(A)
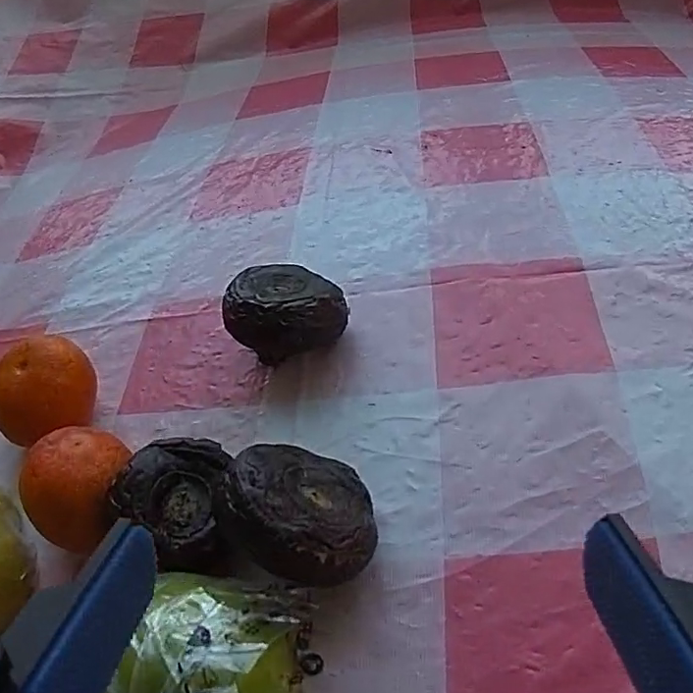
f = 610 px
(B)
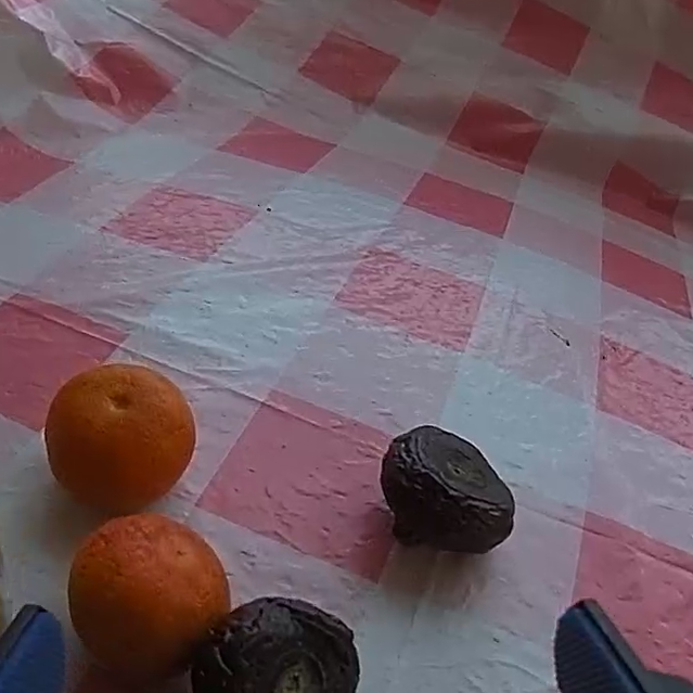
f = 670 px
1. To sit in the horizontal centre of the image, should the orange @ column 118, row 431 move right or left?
Right
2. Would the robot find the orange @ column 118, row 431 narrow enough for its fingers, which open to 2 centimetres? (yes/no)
No
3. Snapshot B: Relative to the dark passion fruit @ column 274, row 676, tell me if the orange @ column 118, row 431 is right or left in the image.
Left
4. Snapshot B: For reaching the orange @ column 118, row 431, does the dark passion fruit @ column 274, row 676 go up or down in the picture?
Up
